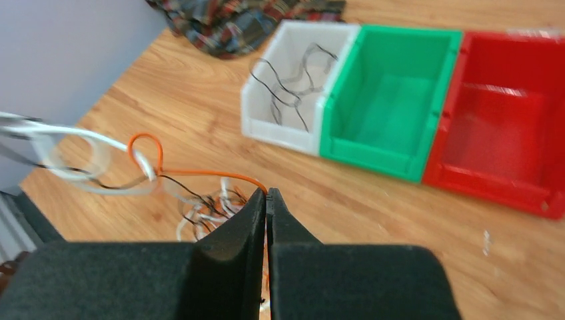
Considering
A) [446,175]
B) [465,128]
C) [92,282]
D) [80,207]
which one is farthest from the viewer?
[80,207]

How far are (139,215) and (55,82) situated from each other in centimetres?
37.8

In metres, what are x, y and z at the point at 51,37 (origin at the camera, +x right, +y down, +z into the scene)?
(-0.447, -0.236, 0.556)

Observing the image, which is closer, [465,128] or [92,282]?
[92,282]

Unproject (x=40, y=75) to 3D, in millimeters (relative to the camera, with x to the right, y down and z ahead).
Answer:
(-475, -164, 563)

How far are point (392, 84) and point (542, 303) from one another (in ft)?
0.967

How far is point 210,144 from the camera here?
0.466 metres

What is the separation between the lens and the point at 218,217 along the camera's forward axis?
396 mm

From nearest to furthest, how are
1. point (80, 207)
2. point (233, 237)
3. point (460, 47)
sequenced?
1. point (233, 237)
2. point (460, 47)
3. point (80, 207)

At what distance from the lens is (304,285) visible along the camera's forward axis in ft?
0.101

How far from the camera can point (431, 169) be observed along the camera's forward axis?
29.9 centimetres

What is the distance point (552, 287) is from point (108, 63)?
822 millimetres

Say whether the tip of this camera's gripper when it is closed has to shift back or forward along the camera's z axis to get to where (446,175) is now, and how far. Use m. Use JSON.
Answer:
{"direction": "forward", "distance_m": 0.147}

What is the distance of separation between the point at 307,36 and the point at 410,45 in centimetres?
14.6

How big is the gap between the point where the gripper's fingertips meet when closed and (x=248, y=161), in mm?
282

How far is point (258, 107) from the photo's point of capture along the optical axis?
41.4 cm

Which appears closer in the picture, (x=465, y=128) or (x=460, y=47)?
(x=460, y=47)

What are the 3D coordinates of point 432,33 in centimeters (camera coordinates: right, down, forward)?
(18.3, -15.1, 34.2)

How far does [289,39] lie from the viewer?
0.437 m

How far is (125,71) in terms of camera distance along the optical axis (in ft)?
2.121

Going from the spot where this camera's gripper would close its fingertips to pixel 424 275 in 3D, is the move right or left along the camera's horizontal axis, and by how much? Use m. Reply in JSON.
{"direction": "right", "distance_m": 0.022}

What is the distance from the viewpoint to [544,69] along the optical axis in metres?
0.316

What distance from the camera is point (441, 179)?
299 millimetres

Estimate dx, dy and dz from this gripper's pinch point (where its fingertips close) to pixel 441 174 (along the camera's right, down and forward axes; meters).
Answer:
(0.174, -0.003, 0.148)

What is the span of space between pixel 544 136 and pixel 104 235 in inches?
23.52

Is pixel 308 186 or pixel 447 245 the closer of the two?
pixel 447 245

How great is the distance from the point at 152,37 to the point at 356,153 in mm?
622
